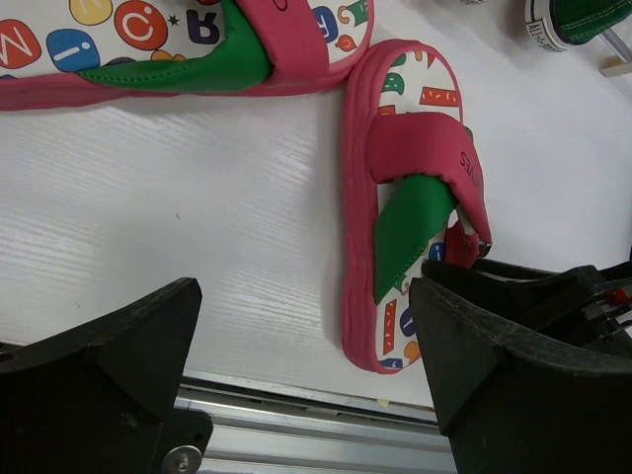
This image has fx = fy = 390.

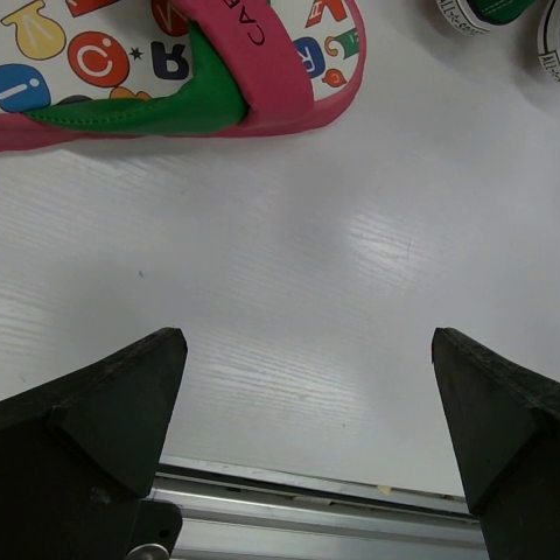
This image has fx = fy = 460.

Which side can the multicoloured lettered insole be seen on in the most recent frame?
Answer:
left
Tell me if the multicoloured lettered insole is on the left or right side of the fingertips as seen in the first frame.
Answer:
left
